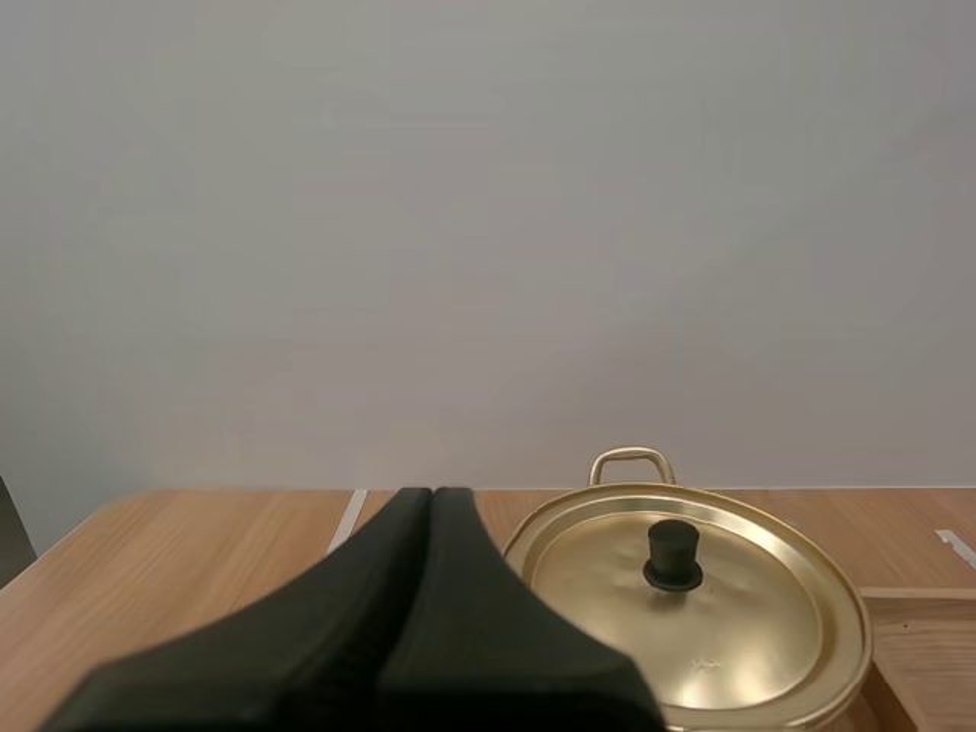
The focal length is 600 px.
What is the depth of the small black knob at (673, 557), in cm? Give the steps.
Actual span ≈ 3.2 cm
Opposite edges: (673, 520), (673, 590)
Span in the image = 590 - 520 = 70 px
Depth = focal length × actual span / span in the image = 600 × 3.2 / 70 = 27.4 cm
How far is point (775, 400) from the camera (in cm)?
46.5
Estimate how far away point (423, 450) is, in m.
0.499
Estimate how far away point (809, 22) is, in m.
0.367
